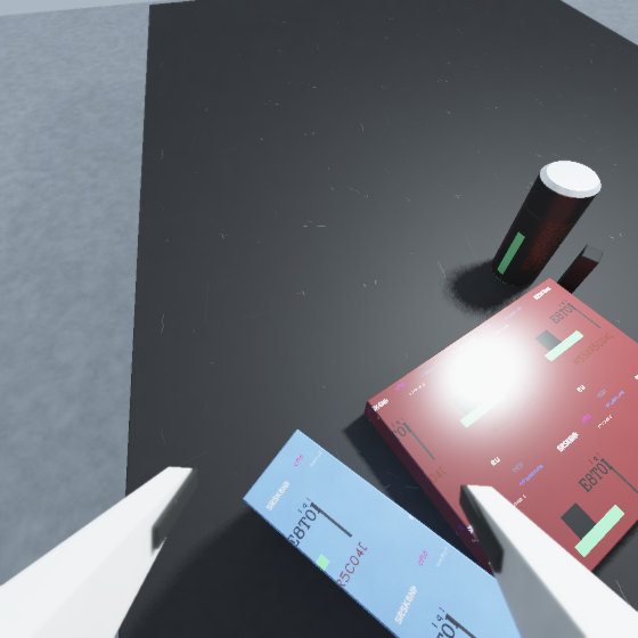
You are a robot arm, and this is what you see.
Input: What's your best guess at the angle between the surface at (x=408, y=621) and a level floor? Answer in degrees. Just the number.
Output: 0
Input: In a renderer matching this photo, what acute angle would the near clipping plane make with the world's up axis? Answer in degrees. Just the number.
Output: 56
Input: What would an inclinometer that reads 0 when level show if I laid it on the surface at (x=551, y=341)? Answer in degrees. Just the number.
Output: 0
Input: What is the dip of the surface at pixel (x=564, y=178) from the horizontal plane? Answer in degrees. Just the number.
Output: 0
